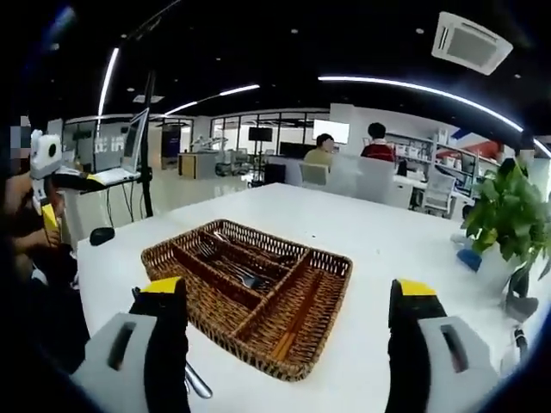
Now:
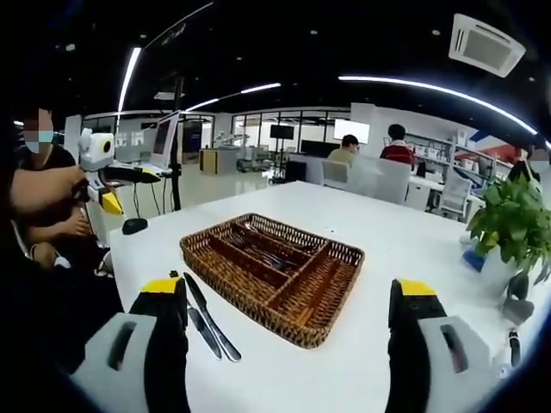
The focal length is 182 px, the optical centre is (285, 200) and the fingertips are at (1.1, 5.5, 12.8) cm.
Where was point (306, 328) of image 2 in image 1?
[285, 364]
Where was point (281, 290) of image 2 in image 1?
[253, 314]
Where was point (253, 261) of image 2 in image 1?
[220, 278]
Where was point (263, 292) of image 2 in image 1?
[233, 314]
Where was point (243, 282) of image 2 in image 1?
[210, 302]
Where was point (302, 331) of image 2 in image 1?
[281, 368]
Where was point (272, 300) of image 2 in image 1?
[242, 328]
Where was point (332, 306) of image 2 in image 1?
[318, 329]
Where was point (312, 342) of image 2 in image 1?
[295, 376]
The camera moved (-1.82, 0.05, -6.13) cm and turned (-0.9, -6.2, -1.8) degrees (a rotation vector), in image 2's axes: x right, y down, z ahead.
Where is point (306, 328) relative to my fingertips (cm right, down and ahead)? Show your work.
Same point in image 1: (285, 364)
Lens distortion: too large to triangulate
Depth ≈ 18.8 cm
Right of the camera ≈ 2.6 cm
Down from the camera ≈ 16.2 cm
Offset = (right, down, depth) − fingertips = (2.6, 16.2, 18.8) − (1.1, 5.5, 12.8) = (1.5, 10.7, 6.0) cm
If I closed now, would that point be between the fingertips? no
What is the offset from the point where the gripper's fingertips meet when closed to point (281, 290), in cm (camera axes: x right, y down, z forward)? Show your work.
Same point in image 1: (253, 314)
Lens distortion: too large to triangulate
Depth ≈ 26.4 cm
Right of the camera ≈ -0.5 cm
Down from the camera ≈ 14.3 cm
Offset = (right, down, depth) − fingertips = (-0.5, 14.3, 26.4) − (1.1, 5.5, 12.8) = (-1.6, 8.8, 13.6) cm
If I closed now, would that point be between the fingertips? no
